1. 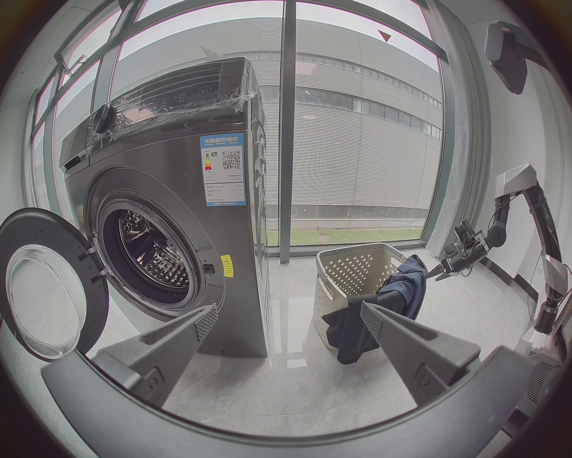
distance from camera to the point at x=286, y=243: 101.4 cm
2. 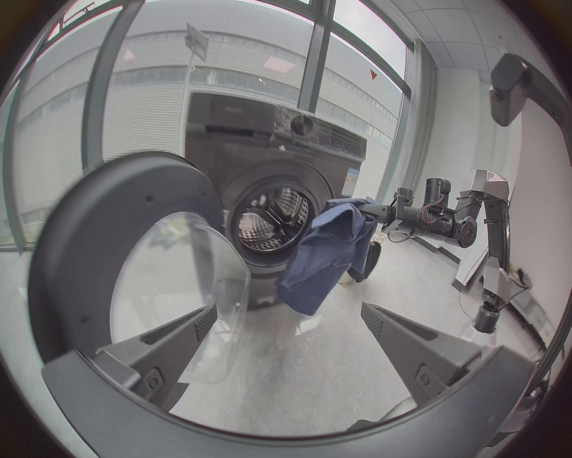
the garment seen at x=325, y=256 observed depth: 32.2 cm
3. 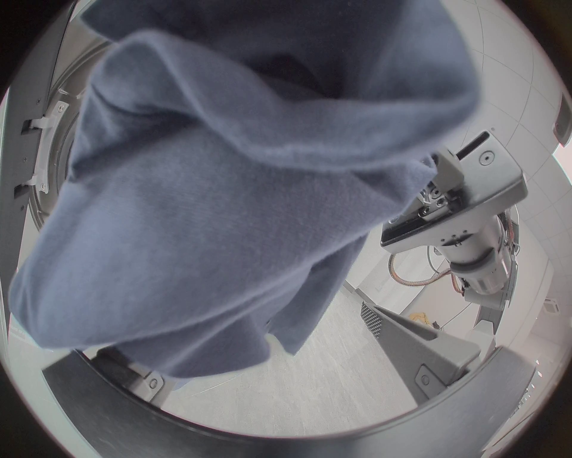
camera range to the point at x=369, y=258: 197.7 cm
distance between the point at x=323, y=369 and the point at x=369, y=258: 170.1 cm
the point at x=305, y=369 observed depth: 56.7 cm
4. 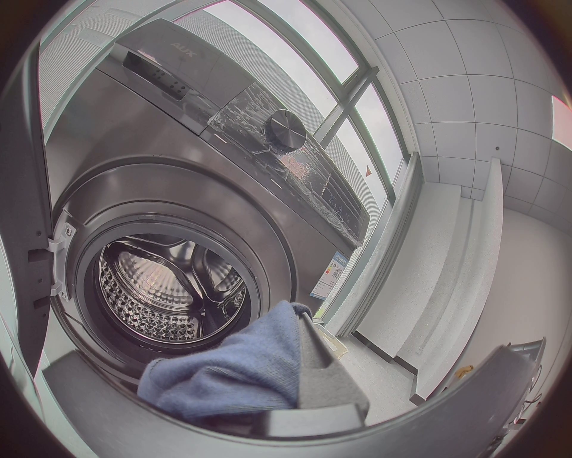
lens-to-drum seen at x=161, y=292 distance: 39.2 cm
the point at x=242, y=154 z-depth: 17.9 cm
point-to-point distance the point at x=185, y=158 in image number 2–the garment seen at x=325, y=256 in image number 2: 39.7 cm
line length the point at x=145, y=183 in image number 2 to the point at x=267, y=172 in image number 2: 33.4 cm
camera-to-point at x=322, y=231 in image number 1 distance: 118.2 cm
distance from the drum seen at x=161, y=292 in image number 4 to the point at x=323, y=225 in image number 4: 52.7 cm
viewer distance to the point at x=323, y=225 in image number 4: 27.5 cm
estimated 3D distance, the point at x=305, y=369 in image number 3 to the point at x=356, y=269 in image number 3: 177.0 cm
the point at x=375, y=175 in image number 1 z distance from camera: 102.3 cm
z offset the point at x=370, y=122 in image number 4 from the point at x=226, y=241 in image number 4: 105.6 cm
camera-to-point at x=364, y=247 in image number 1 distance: 62.2 cm
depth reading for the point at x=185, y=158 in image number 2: 31.4 cm
